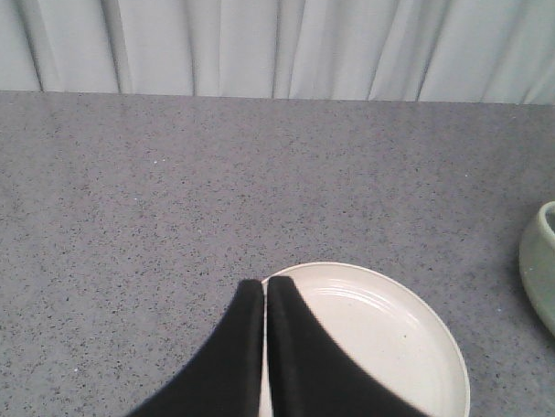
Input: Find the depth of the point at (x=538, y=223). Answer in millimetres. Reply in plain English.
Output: Along the camera's viewing axis, the point at (x=538, y=223) is 369 millimetres out.
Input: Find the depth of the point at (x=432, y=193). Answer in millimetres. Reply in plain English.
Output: Along the camera's viewing axis, the point at (x=432, y=193) is 582 millimetres out.
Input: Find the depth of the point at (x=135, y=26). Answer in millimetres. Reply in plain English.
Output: Along the camera's viewing axis, the point at (x=135, y=26) is 641 millimetres out.
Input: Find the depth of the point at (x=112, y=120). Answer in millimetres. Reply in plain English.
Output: Along the camera's viewing axis, the point at (x=112, y=120) is 662 millimetres out.
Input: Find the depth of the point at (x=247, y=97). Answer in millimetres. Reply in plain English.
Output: Along the camera's viewing axis, the point at (x=247, y=97) is 734 millimetres out.
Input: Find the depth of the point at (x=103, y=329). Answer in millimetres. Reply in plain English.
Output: Along the camera's viewing axis, the point at (x=103, y=329) is 411 millimetres out.
